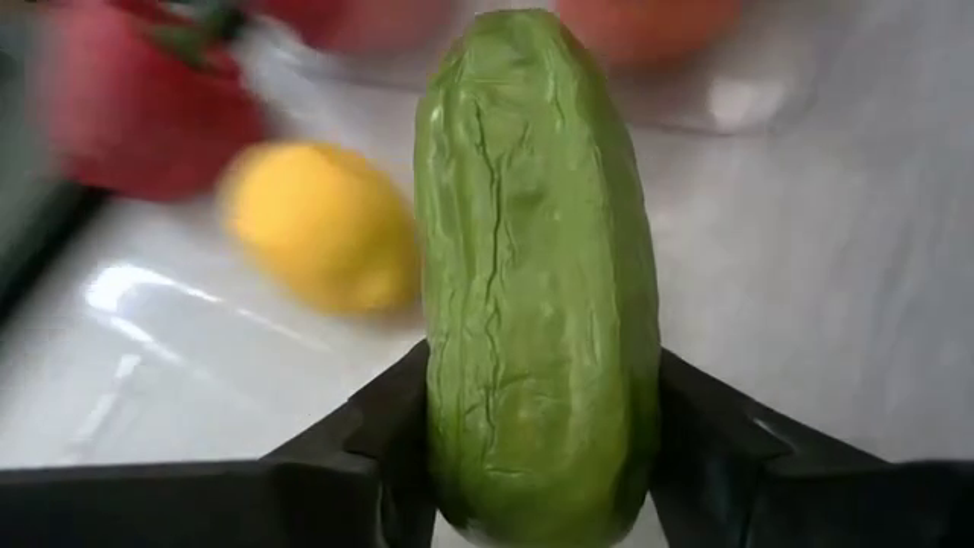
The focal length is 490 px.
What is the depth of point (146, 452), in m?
0.167
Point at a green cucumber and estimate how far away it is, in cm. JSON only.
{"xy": [533, 259], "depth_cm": 7.7}
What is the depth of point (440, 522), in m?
0.132
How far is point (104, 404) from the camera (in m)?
0.179
